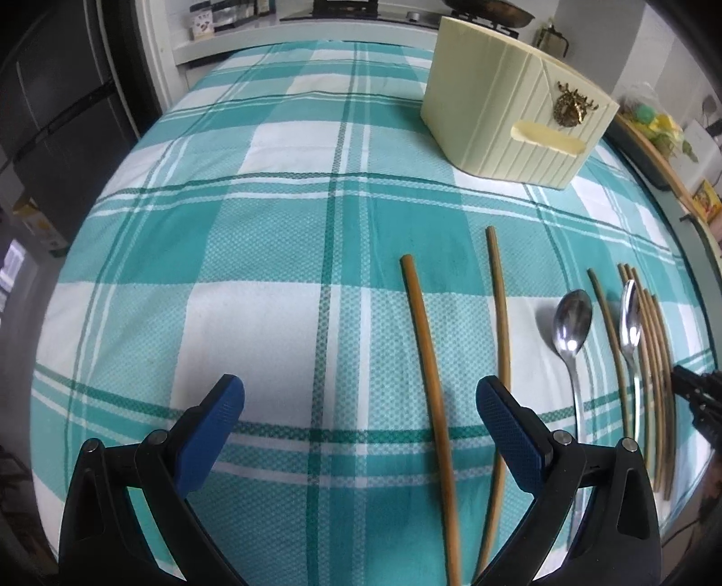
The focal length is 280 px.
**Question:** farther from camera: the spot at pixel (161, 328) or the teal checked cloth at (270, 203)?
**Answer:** Comparing the spot at pixel (161, 328) with the teal checked cloth at (270, 203), the object at greater depth is the teal checked cloth at (270, 203).

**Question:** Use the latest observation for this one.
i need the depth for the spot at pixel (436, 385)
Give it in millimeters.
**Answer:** The estimated depth of the spot at pixel (436, 385) from the camera is 140 mm.

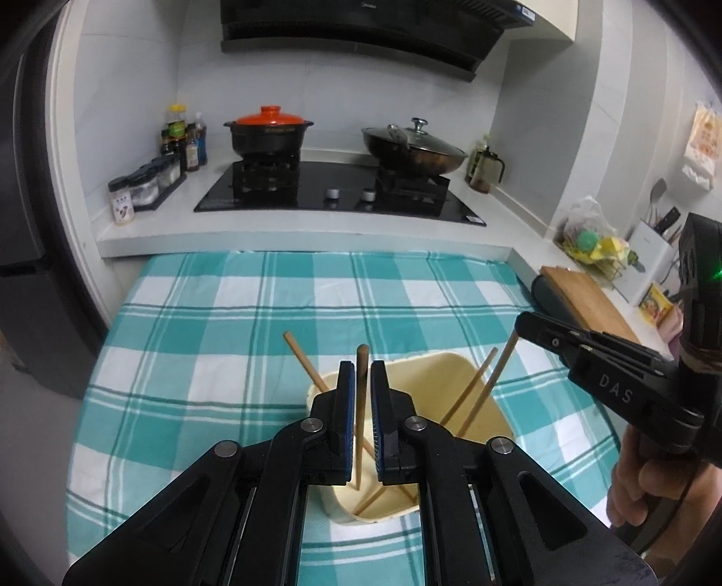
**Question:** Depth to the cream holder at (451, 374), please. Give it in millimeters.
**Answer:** The cream holder at (451, 374) is at a depth of 252 mm.

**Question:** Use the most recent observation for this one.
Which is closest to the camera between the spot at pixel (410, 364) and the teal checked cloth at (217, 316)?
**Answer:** Comparing how far the spot at pixel (410, 364) and the teal checked cloth at (217, 316) are from the camera, the nearer is the spot at pixel (410, 364).

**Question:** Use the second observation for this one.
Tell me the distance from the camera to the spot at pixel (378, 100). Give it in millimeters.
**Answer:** The spot at pixel (378, 100) has a depth from the camera of 821 mm.

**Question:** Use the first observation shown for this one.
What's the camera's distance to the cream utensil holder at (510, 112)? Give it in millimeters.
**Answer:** The cream utensil holder at (510, 112) lies at roughly 129 mm from the camera.

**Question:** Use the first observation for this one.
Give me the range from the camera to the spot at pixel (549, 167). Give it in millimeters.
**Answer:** The spot at pixel (549, 167) has a depth from the camera of 174 mm.

